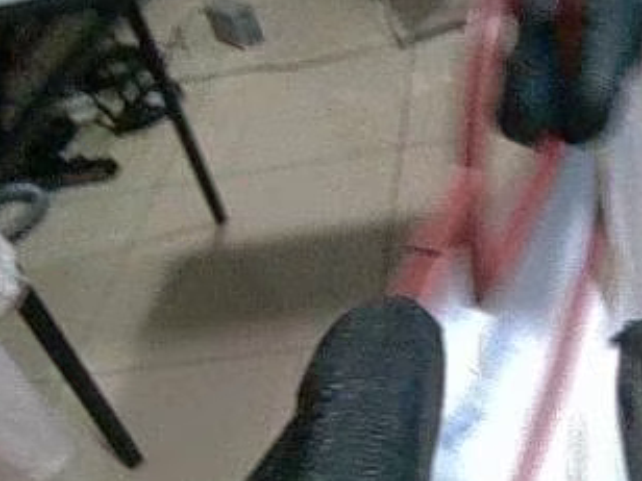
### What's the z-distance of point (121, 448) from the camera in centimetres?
approximately 124.8 cm

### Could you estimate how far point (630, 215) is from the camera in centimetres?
approximately 23.8 cm

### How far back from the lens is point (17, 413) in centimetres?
approximately 94.0 cm

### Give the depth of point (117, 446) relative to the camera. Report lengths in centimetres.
approximately 124.3 cm

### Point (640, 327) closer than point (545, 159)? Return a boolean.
true

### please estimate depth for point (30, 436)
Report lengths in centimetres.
approximately 95.1 cm

